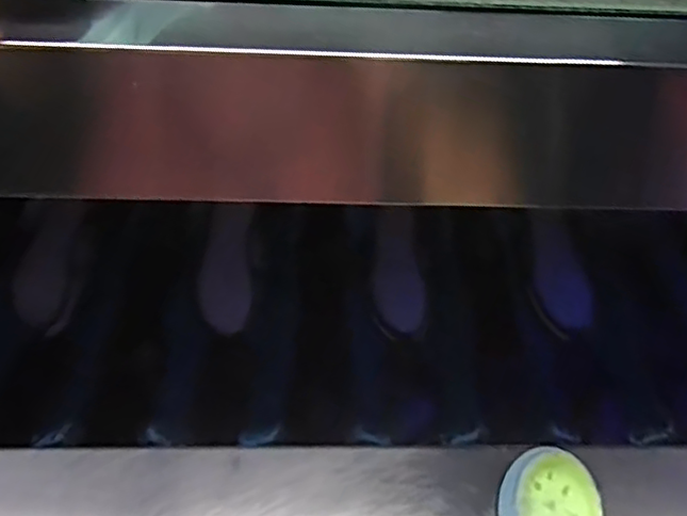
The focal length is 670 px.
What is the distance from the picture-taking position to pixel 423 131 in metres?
0.664

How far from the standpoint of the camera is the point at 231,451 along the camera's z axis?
0.629 m

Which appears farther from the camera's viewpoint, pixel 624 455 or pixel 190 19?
pixel 624 455

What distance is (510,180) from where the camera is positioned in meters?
0.687

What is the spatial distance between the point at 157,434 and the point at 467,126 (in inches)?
16.38

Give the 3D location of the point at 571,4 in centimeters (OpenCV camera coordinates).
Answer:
(12.0, -13.3, 33.3)

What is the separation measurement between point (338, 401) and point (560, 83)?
15.74 inches

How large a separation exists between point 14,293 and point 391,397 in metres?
0.422

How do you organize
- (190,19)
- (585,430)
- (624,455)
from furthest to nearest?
(585,430) → (624,455) → (190,19)

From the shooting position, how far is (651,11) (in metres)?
0.337

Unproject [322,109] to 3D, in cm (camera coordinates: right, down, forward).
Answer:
(-2.3, -16.6, 71.9)

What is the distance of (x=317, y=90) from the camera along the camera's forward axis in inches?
27.94

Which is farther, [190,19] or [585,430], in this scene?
[585,430]

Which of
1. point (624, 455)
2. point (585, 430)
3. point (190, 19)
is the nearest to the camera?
point (190, 19)

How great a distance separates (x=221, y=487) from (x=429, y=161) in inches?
13.85

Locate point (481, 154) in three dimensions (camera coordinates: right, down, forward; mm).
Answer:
(141, -108, 670)

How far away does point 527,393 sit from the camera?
0.746m

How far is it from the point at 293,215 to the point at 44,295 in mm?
282

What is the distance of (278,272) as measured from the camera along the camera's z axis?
0.762 meters

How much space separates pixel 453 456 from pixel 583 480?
10.9 centimetres

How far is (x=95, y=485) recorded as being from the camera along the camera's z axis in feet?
1.970

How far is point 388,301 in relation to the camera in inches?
29.87
